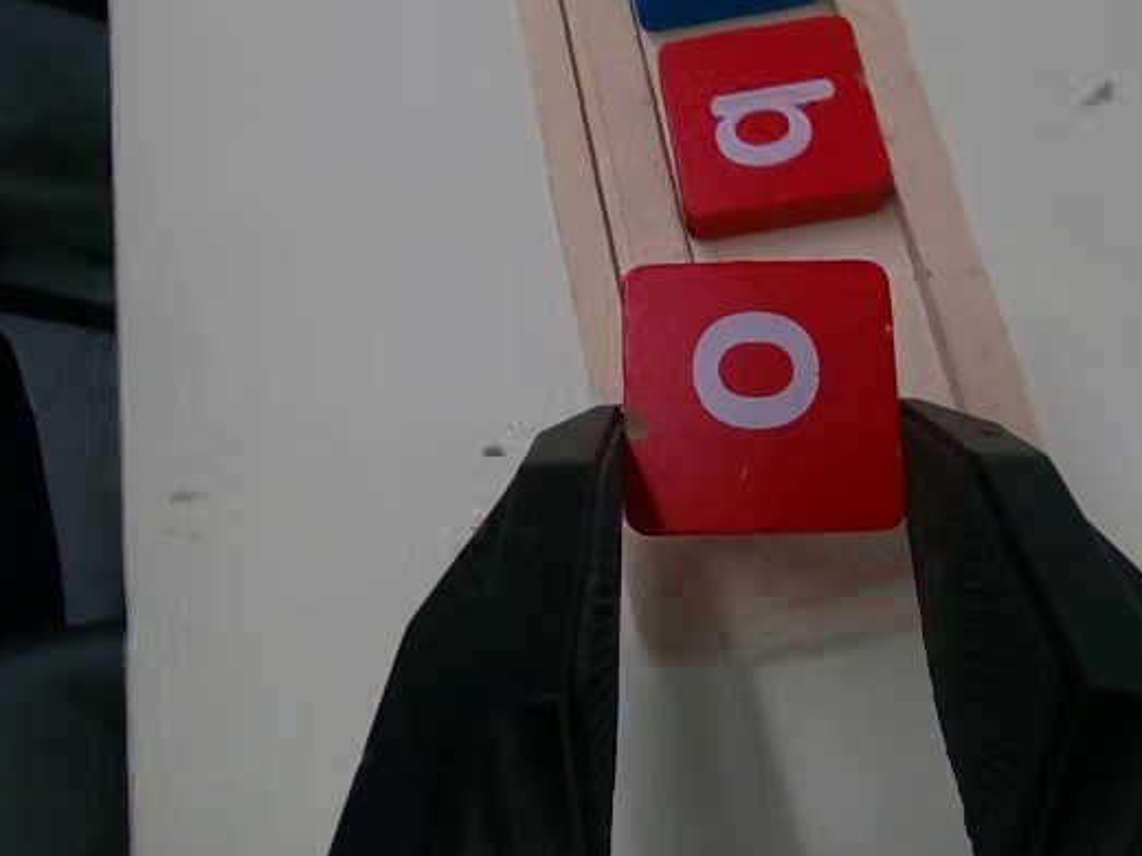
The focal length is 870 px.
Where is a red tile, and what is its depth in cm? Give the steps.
Location: (758, 363)
Edge pixels: (626, 401), (896, 395)
Size in the image = √((896 - 626)² + (401 - 395)²) = 270 px
Real size ≈ 3.0 cm
Depth = focal length × real size / size in the image = 870 × 3.0 / 270 = 9.7 cm
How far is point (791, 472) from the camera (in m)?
0.094
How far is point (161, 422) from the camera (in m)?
0.149
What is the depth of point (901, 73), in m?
0.150
